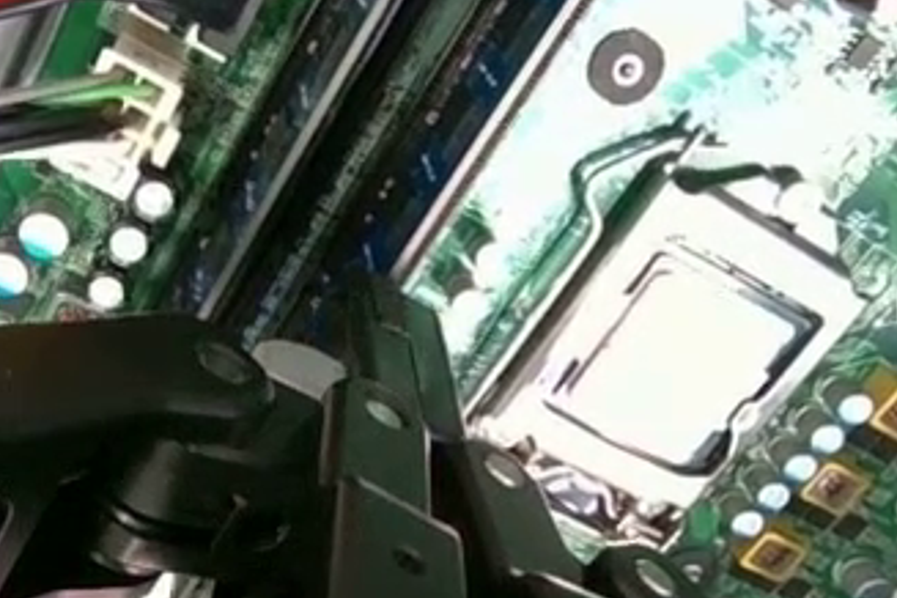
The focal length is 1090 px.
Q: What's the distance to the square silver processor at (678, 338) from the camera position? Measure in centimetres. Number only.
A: 18.9
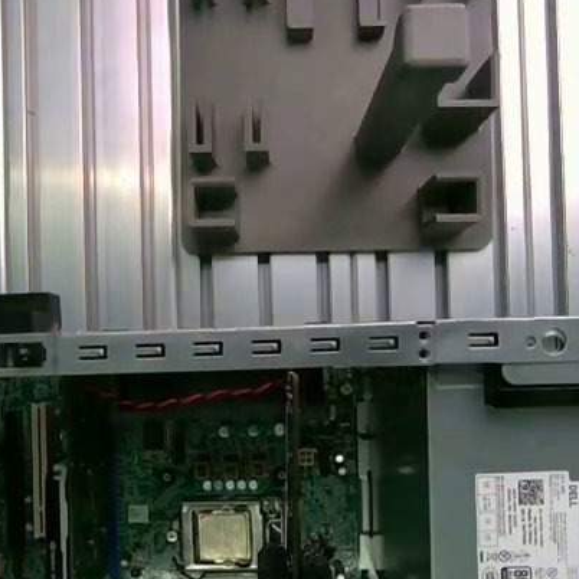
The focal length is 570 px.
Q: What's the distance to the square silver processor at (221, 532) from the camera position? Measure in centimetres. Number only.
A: 36.7
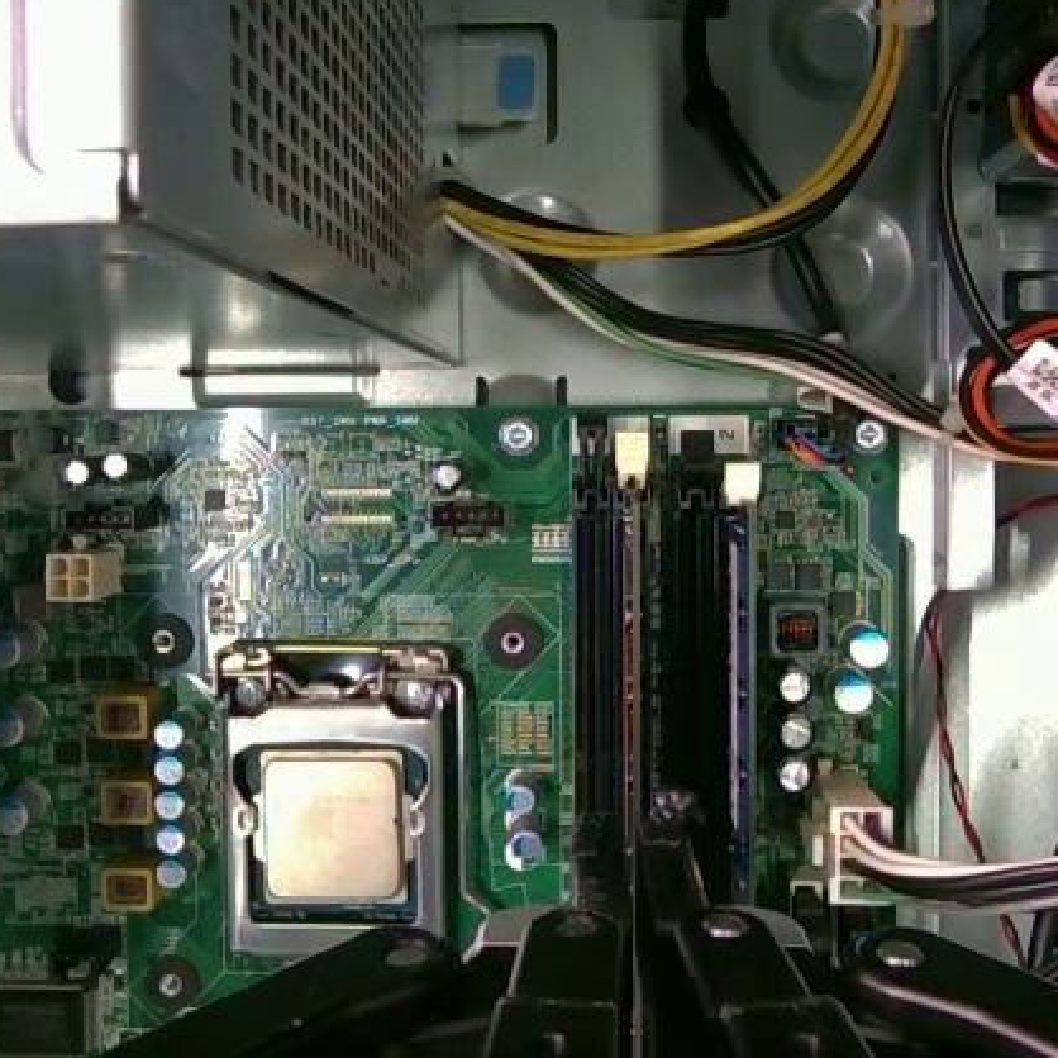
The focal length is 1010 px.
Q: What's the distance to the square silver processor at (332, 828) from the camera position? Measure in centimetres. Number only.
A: 20.8
